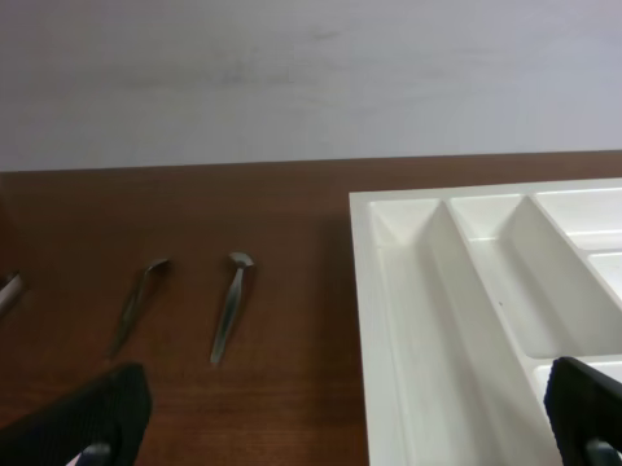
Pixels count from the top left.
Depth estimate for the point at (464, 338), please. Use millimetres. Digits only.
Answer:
318
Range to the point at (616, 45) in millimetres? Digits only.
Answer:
508
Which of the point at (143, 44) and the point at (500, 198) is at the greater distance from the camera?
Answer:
point at (143, 44)
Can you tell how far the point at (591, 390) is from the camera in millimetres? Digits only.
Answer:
74
